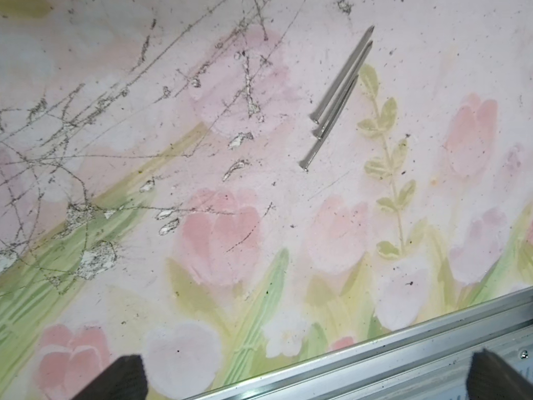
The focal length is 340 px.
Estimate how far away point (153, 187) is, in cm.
22.5
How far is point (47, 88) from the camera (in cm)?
19.3
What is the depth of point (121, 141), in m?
0.21
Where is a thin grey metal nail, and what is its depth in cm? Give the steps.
Location: (355, 53)
Edge pixels: (314, 122), (370, 36)
Size in pixels = √((370 − 314)² + (122 − 36)²) = 103 px
True size ≈ 7.0 cm
Distance = focal length × true size / size in pixels = 340 × 7.0 / 103 = 23.1 cm
